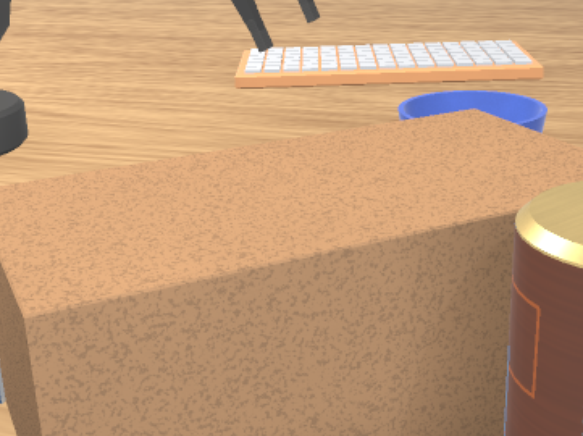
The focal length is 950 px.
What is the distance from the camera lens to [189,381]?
29.6 cm

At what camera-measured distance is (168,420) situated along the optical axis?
0.30m

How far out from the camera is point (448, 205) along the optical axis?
336 millimetres

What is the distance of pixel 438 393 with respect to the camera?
342mm

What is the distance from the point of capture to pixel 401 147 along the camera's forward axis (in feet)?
1.32

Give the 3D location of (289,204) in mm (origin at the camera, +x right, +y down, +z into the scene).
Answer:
(-1, -5, 344)

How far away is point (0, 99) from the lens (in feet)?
2.57

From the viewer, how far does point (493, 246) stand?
1.084 feet

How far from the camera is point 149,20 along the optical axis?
1.36 metres

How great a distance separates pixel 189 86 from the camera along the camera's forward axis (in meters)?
0.95
